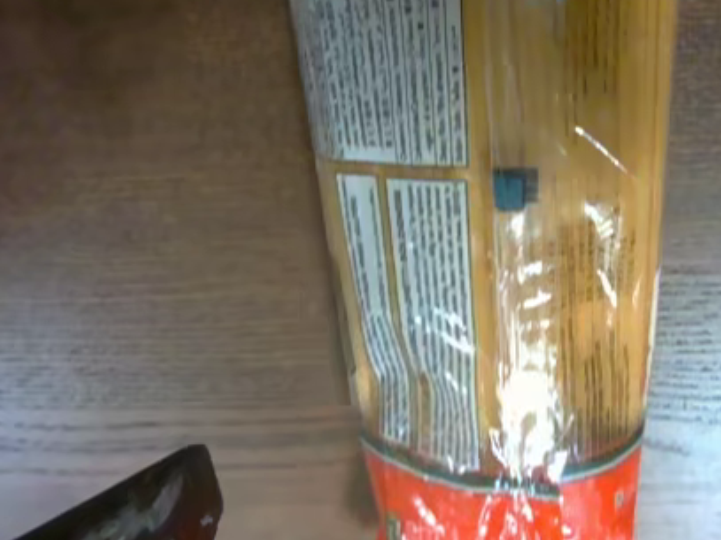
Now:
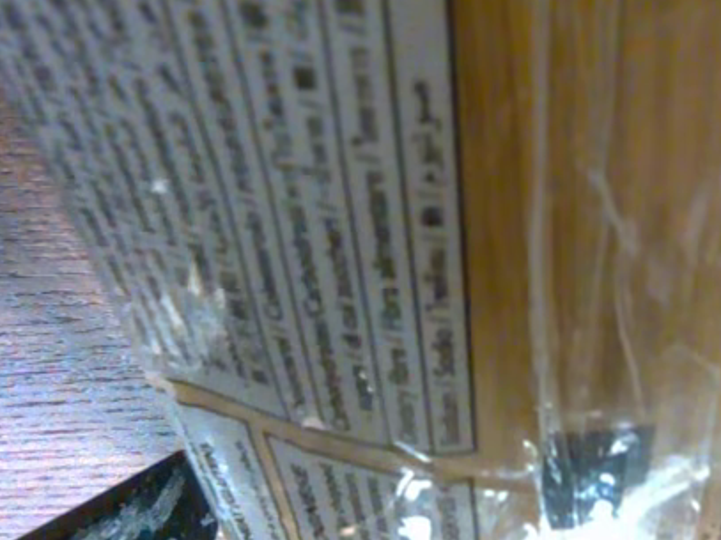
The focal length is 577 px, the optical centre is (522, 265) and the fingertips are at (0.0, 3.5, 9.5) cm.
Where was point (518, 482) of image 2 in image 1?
[483, 182]
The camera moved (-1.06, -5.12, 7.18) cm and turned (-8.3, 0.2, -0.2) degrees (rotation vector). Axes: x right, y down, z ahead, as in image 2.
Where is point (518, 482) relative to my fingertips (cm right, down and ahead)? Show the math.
Same point in image 1: (483, 182)
Lens distortion: small
Without the rotation = (483, 182) rotated by (8.3, -0.2, 0.2) degrees = (480, 94)
Shift in y = 94 − 482 = -388 px
Pixels from centre = 94 − 265 = -171 px
Depth = (focal length × move down − pixels from centre × move ahead) / shift = (577 × (-5.12) − (-171) × 7.18) / (-388) = (-2954.24 − (-1227.78)) / (-388) = -1726.46 / (-388) = 4.4 cm
Right of the camera = (x − centre x) × depth / focal length = (518 − 522) × 4.4 / 577 = 0.0 cm
Down from the camera = (y − centre y) × depth / focal length = (482 − 265) × 4.4 / 577 = 1.7 cm
From the fingertips = (right, down, depth) − fingertips = (0.0, 1.7, 4.4) − (0.0, 3.5, 9.5) = (0.0, -1.8, -5.1) cm
Between the fingers? no
